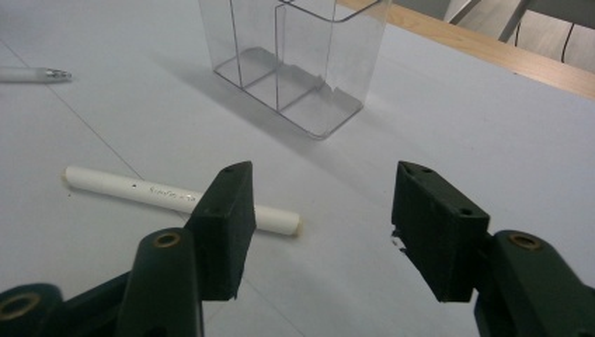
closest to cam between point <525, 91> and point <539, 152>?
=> point <539, 152>
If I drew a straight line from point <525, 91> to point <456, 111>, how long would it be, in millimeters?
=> 79
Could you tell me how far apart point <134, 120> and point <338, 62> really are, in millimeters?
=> 155
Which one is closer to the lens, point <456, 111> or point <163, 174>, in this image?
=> point <163, 174>
